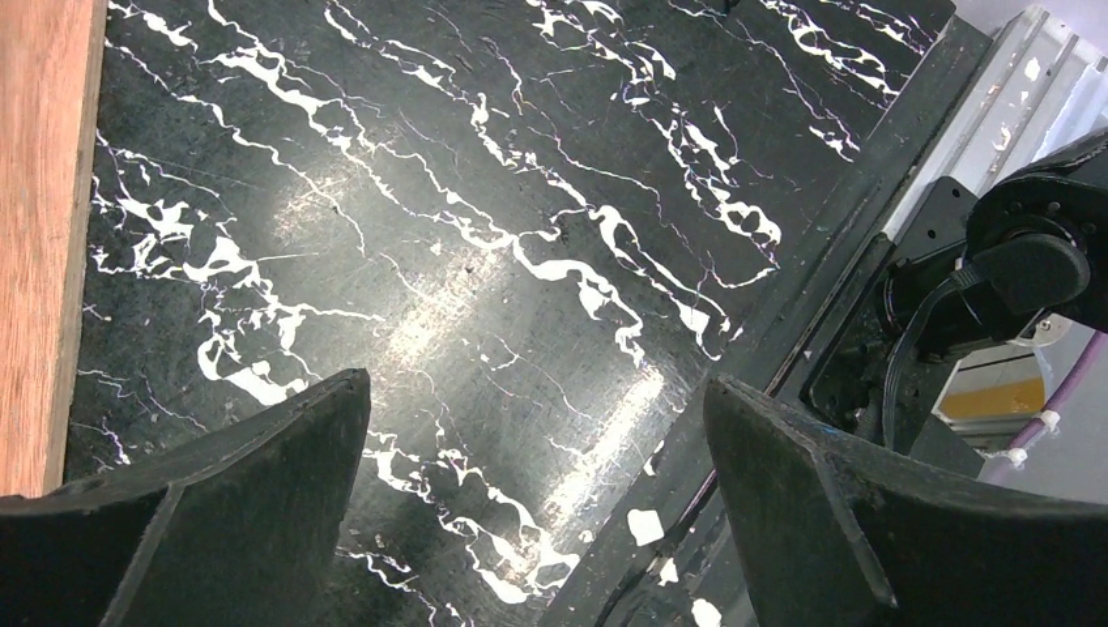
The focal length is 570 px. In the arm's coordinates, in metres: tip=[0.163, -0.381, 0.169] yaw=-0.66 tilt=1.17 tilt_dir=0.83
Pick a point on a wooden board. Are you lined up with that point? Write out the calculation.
Wooden board: pixel (51, 29)
Spot straight below the gripper: (484, 433)
Gap right in the image ~ -0.233 m
Gap up in the image ~ 0.199 m
Image right, in the arm's axes = (cos(yaw), sin(yaw)) = (cos(-0.66), sin(-0.66)) = (0.790, -0.613)
Image up, in the arm's axes = (-sin(yaw), cos(yaw)) = (0.613, 0.790)
Move = gap right * image right + gap up * image up = -0.233 * (0.790, -0.613) + 0.199 * (0.613, 0.790) = (-0.062, 0.300) m
New position = tip + move = (0.163, -0.381) + (-0.062, 0.300) = (0.101, -0.081) m
Length of the move = sqrt((-0.062)**2 + 0.300**2) = 0.306 m
Lined up (within 0.02 m)? 0.306 >= 0.02, so no
